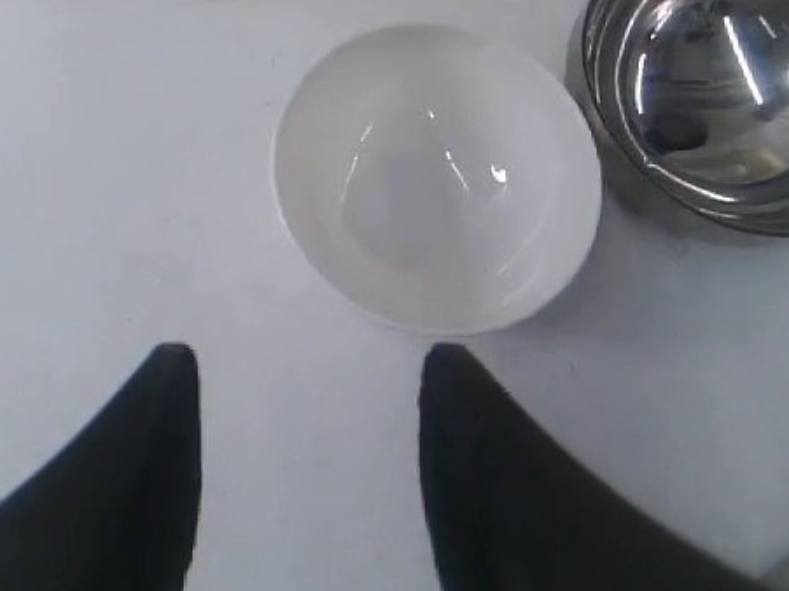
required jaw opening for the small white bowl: 11.1 centimetres
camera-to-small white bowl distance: 34.1 centimetres
